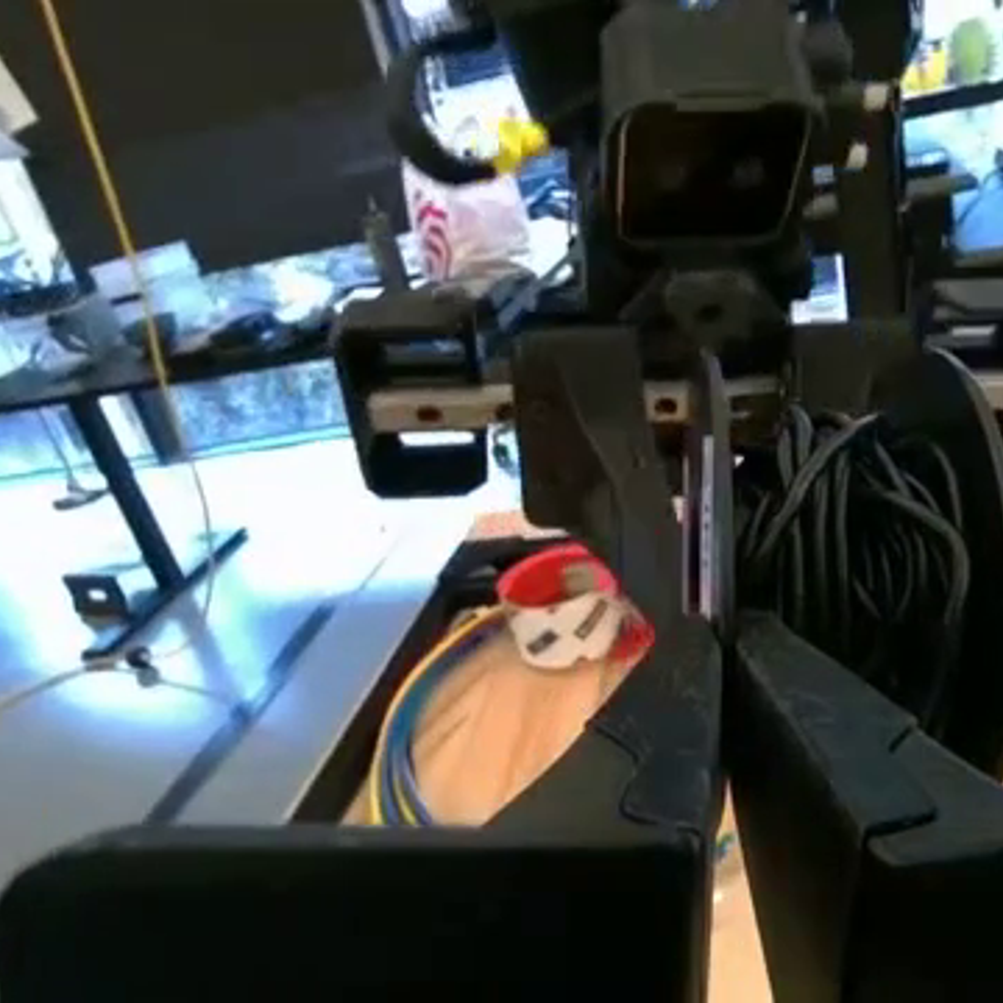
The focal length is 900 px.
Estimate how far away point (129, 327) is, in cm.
240.0
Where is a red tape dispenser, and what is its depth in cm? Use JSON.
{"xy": [575, 622], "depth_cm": 63.3}
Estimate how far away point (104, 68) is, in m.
3.074
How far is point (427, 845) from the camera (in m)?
0.035
